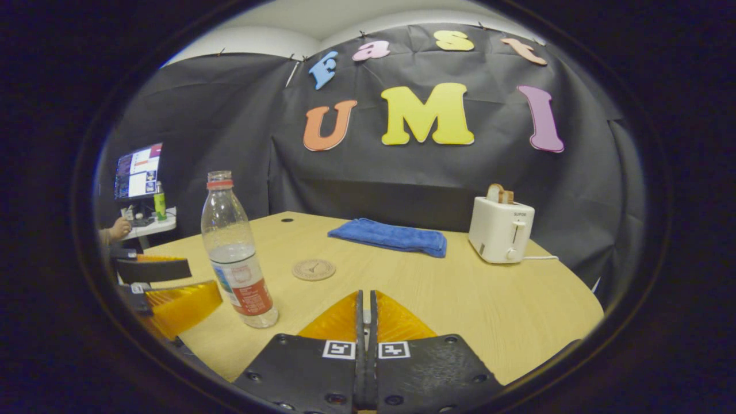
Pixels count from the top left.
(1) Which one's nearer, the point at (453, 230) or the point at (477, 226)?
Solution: The point at (477, 226)
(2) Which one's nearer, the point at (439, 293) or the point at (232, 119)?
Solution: The point at (439, 293)
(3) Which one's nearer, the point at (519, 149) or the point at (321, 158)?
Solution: The point at (519, 149)
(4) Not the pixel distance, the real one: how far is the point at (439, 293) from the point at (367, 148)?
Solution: Roughly 66.1 cm
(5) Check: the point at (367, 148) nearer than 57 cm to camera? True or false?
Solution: False
